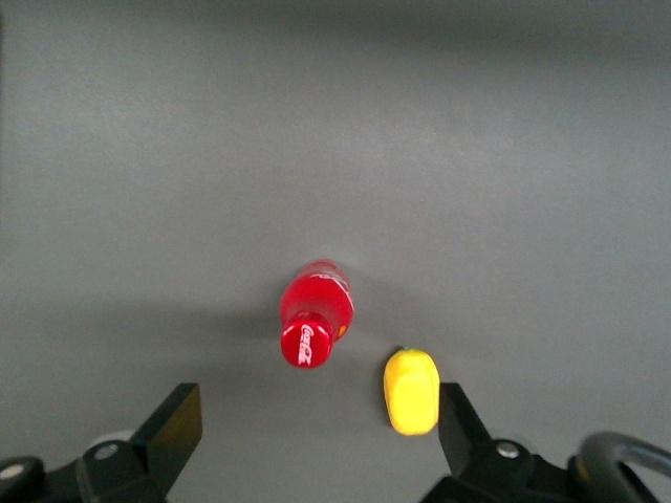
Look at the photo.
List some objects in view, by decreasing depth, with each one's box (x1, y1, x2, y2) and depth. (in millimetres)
- yellow block: [384, 348, 440, 435]; 354 mm
- red coca-cola bottle: [280, 260, 353, 369]; 225 mm

